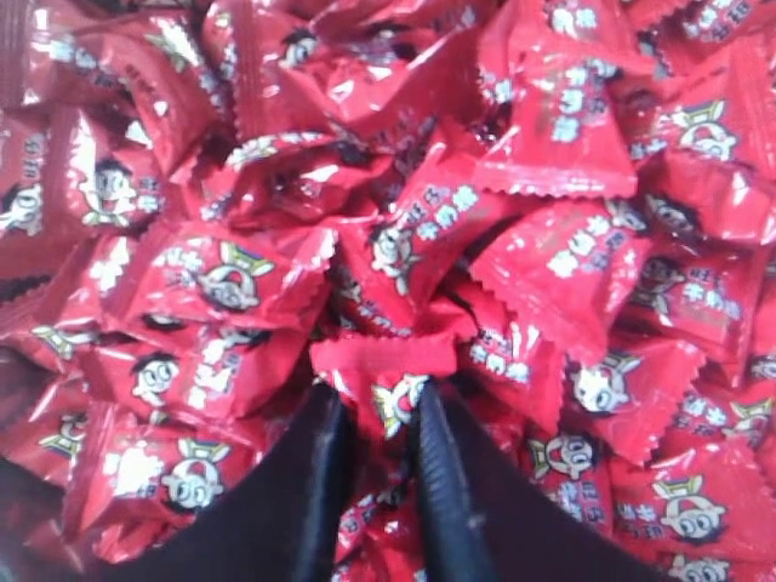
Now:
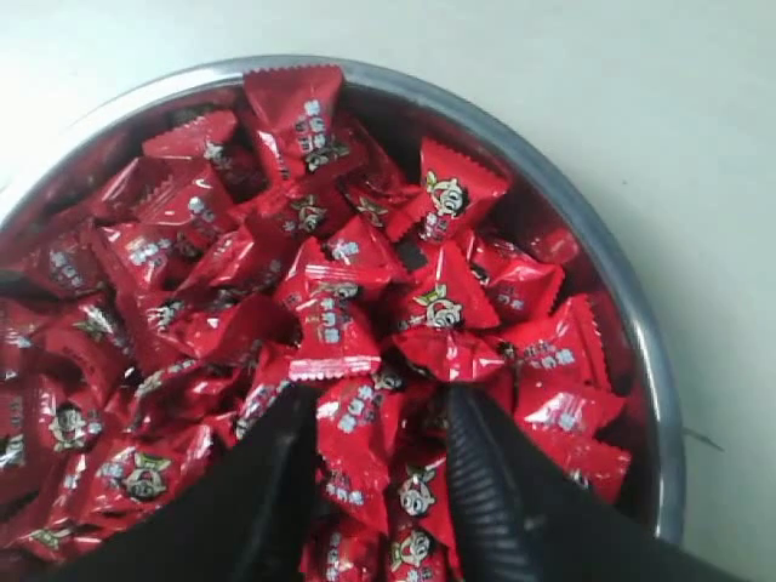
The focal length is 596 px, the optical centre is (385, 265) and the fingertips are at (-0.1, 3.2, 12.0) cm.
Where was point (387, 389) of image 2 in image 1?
[629, 228]
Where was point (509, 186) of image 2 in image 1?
out of view
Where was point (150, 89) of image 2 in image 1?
out of view
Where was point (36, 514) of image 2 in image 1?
[46, 305]
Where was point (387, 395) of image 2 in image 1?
[630, 238]
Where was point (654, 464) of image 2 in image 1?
out of view
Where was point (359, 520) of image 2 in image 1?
[507, 403]
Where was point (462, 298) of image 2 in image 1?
[740, 129]
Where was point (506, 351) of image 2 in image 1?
out of view
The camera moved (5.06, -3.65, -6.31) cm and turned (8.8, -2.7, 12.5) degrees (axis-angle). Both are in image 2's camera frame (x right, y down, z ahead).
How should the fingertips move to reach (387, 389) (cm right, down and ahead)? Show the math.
Match in image 1: (629, 228)
Lens distortion: small
Without the rotation = (629, 228) rotated by (-8.8, 2.7, -12.5) degrees = (657, 263)
Parallax in x = 657 - 387 = 270 px
Pixels from centre = 657 - 385 = 272 px
Depth = (focal length * move right - pixels from centre * move ahead) / parallax = (596 * 5.06 - 272 * (-6.31)) / 270 = (3015.76 - (-1716.32)) / 270 = 4732.08 / 270 = 17.5 cm
Right of the camera = (x - centre x) * depth / focal length = (387 - 385) * 17.5 / 596 = 0.1 cm
Down from the camera = (y - centre y) * depth / focal length = (389 - 265) * 17.5 / 596 = 3.6 cm
From the fingertips = (right, down, depth) - fingertips = (0.1, 3.6, 17.5) - (-0.1, 3.2, 12.0) = (0.2, 0.4, 5.5) cm
Between the fingers? no
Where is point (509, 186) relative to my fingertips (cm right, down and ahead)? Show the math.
Match in image 1: out of view, so can't triangulate
Depth by eye ≈ 18.3 cm
Right of the camera = (x - centre x) * depth / focal length = (509 - 385) * 18.3 / 596 = 3.8 cm
Down from the camera = (y - centre y) * depth / focal length = (186 - 265) * 18.3 / 596 = -2.4 cm
From the fingertips = (right, down, depth) - fingertips = (3.8, -2.4, 18.3) - (-0.1, 3.2, 12.0) = (3.9, -5.6, 6.3) cm
Between the fingers? no
